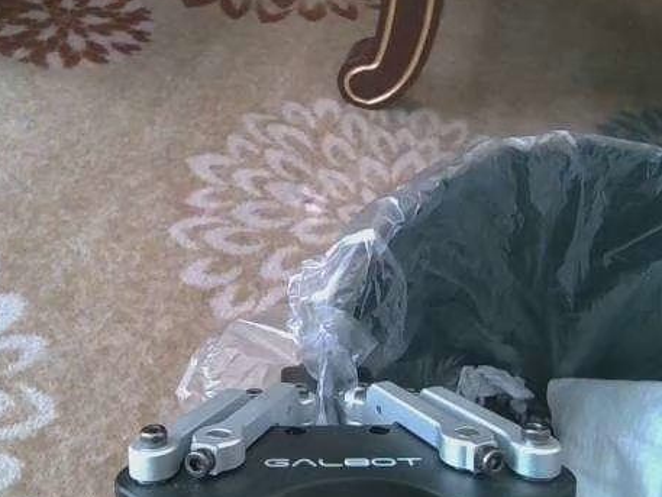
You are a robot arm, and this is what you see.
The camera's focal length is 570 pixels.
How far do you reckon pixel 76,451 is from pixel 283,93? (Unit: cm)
48.0 cm
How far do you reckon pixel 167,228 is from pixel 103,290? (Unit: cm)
9.1 cm
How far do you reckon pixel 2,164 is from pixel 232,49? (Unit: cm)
33.3 cm
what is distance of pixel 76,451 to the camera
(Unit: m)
0.409 m
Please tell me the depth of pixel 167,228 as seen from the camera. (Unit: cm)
55.1 cm
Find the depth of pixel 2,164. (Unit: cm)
55.4 cm
